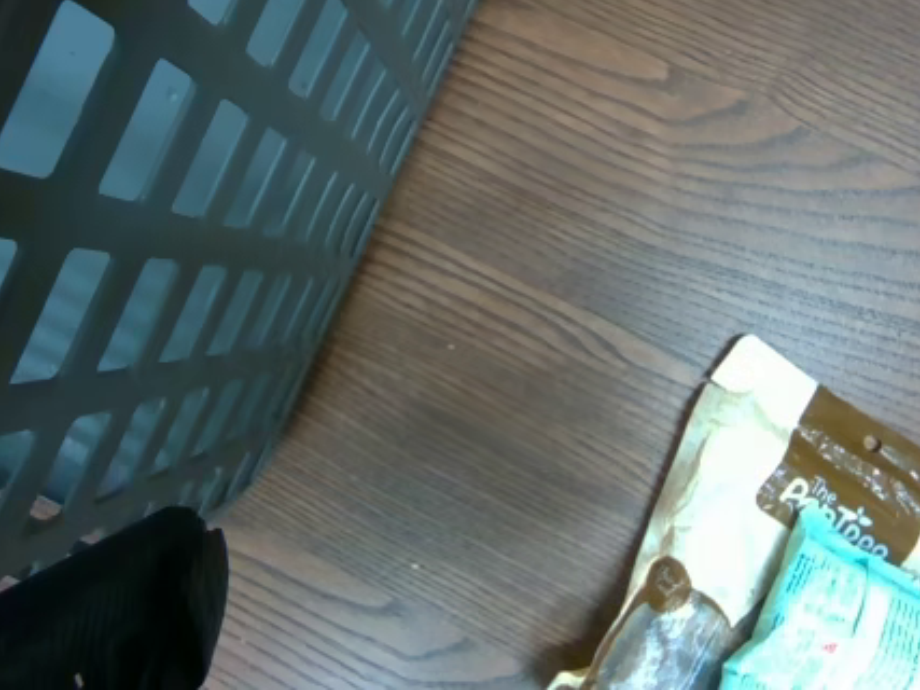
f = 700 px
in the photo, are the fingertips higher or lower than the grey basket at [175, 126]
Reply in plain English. The fingertips are lower in the photo.
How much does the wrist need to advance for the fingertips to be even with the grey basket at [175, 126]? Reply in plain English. Looking down the gripper's axis, the fingertips are behind the grey basket at [175, 126] by 0.073 m.
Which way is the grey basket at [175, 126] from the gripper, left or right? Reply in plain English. To center on the grey basket at [175, 126], the arm must translate left.
